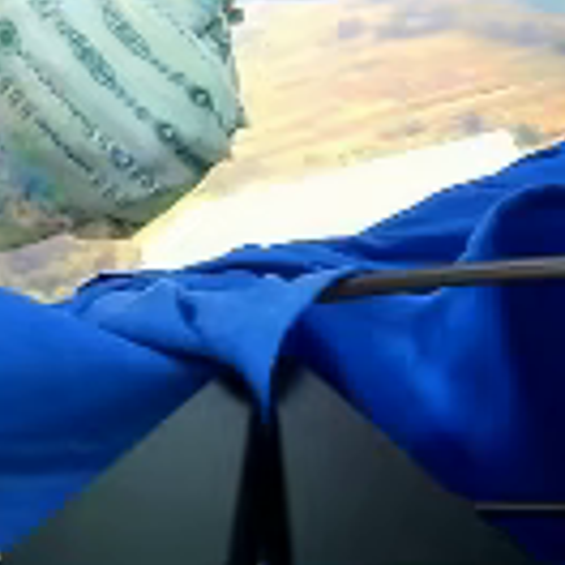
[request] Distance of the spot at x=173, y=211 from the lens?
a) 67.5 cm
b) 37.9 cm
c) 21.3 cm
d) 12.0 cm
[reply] a
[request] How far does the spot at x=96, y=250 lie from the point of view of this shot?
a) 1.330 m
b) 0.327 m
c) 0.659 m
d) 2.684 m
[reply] c
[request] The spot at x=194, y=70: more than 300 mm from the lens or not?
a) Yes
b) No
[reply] a
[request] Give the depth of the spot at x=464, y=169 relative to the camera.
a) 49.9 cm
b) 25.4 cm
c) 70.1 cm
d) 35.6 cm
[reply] c
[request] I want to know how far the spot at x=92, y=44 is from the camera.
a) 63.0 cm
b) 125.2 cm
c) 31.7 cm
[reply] a
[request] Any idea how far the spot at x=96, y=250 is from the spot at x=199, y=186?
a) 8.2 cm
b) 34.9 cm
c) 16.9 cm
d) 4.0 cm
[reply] a
